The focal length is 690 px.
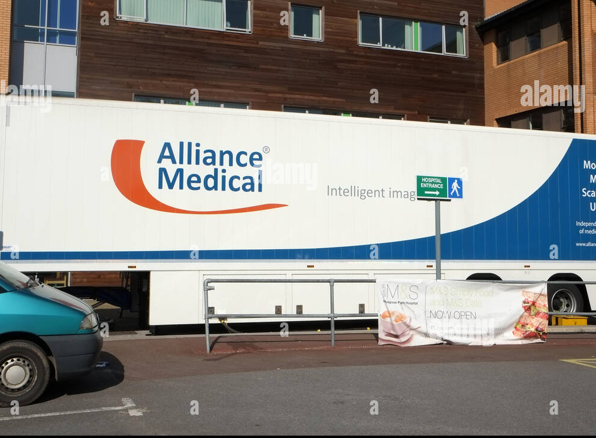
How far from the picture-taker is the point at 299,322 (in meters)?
14.5

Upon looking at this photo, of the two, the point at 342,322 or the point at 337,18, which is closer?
the point at 342,322

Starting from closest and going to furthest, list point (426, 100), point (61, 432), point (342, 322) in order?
point (61, 432), point (342, 322), point (426, 100)

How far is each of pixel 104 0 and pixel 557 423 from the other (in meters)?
19.4

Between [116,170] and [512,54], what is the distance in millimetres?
18911

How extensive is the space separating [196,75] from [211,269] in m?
11.7

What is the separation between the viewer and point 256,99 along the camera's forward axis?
23.3 meters

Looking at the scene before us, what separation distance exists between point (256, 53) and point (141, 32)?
12.8 feet

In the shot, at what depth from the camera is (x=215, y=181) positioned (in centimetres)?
1266

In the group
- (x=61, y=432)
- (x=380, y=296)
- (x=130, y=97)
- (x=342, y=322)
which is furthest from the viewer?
(x=130, y=97)

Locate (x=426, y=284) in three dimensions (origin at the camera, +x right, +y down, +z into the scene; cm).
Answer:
(217, 111, 1181)

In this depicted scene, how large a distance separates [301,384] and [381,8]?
19.5 metres

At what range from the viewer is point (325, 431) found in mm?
6248

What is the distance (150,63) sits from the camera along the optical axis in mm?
22130

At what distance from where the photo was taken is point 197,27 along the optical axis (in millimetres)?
22828

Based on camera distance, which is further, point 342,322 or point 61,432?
point 342,322

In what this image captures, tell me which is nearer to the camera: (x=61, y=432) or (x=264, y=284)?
(x=61, y=432)

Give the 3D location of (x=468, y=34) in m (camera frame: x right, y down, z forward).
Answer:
(6.64, -7.20, 27.03)

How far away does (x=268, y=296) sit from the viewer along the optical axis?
41.9 ft

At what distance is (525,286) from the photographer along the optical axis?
12359 millimetres

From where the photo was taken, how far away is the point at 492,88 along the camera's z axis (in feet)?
88.4

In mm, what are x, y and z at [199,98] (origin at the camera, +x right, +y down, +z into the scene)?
(-3235, -3963, 22684)

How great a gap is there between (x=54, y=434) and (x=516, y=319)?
863cm
